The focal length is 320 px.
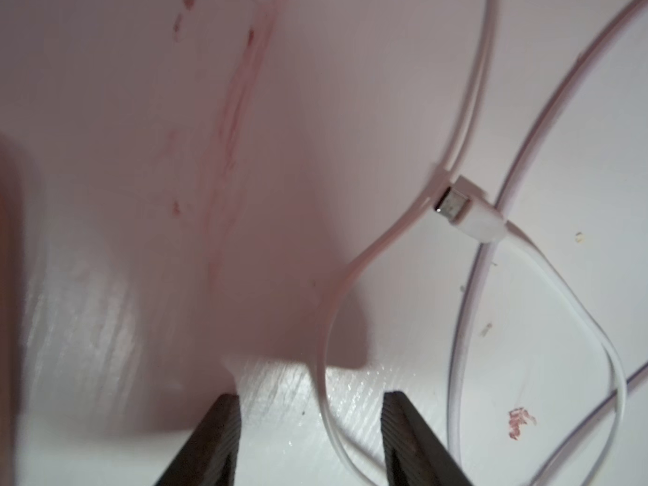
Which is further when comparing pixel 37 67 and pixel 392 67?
pixel 392 67

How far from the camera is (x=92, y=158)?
0.235 feet

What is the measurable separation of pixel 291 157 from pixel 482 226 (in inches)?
2.73

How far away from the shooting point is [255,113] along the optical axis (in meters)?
0.080

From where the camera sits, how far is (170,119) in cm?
7.4

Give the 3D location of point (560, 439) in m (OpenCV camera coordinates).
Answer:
(0.109, 0.085, 0.154)

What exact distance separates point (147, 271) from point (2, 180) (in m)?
0.036

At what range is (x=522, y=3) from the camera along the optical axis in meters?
0.093

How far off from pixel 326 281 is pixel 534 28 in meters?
0.096

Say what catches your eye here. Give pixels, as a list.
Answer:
- white charging cable (323, 362)

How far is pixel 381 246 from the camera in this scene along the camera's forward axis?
10.0 centimetres

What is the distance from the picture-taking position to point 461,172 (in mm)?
102

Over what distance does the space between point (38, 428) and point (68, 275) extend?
4.2 cm

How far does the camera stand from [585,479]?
0.554 ft

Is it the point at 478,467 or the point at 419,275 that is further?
the point at 478,467

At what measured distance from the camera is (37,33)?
6.3cm

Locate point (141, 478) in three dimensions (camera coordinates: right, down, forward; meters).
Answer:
(-0.055, 0.067, 0.097)

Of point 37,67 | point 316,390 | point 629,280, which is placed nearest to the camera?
point 37,67
